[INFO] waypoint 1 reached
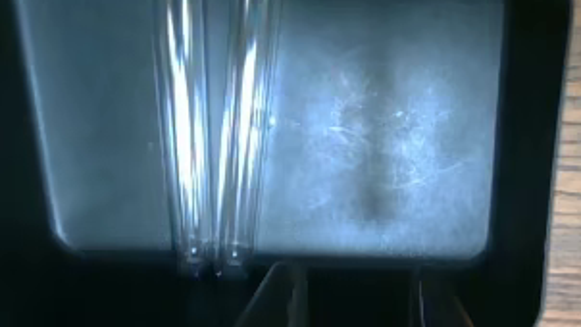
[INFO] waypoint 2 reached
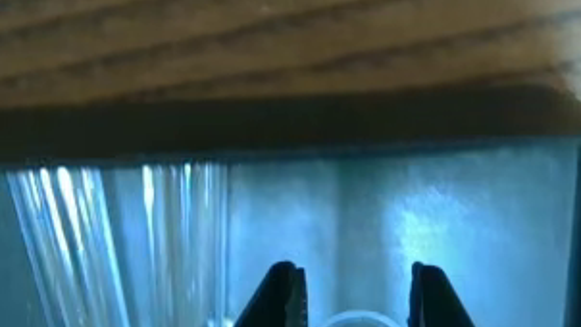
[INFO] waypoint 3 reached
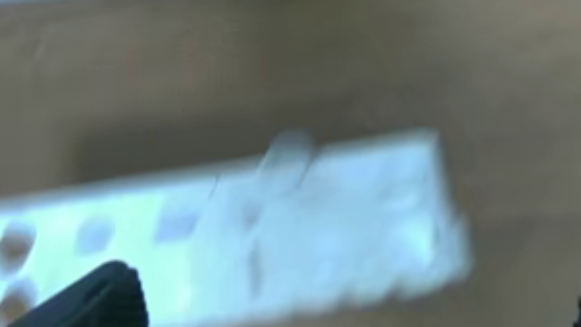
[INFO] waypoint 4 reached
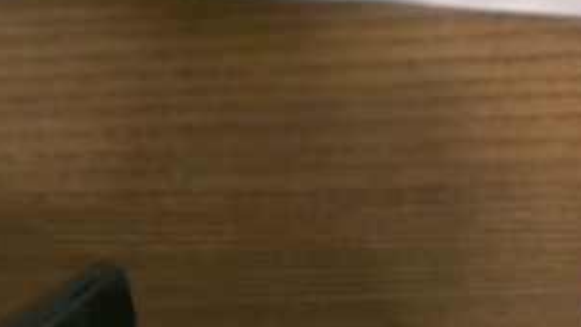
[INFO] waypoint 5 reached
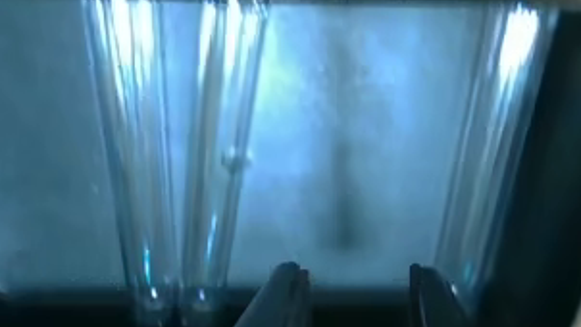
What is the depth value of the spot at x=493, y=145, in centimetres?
17.5 cm

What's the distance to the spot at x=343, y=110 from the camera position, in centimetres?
17.1 cm

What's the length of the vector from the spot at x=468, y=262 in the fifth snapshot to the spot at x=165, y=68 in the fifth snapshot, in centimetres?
11.1 cm

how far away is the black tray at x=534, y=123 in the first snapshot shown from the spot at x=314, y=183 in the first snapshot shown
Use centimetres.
7.9 cm

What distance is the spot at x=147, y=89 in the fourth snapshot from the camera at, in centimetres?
23.8 cm

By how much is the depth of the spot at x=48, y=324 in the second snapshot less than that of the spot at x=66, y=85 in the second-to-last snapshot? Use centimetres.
8.1 cm

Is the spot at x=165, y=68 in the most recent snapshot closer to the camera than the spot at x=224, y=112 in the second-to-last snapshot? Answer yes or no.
Yes

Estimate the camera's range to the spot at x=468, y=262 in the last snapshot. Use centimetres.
19.9 cm

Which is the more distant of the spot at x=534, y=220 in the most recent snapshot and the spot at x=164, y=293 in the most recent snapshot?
The spot at x=164, y=293 in the most recent snapshot

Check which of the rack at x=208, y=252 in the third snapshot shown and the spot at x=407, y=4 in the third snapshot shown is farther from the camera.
The spot at x=407, y=4 in the third snapshot shown

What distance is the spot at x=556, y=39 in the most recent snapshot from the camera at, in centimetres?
15.3 cm

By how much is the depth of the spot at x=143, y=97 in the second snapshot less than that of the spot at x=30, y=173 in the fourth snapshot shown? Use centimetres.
9.5 cm

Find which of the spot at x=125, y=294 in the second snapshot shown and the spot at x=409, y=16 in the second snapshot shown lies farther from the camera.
The spot at x=125, y=294 in the second snapshot shown

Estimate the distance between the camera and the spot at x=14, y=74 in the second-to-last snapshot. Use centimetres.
23.8 cm

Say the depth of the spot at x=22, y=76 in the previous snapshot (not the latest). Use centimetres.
23.8 cm

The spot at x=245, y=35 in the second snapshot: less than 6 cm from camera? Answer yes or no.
No

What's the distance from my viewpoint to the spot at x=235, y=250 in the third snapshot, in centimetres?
24.1 cm

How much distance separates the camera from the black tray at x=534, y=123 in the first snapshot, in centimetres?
18.0 cm

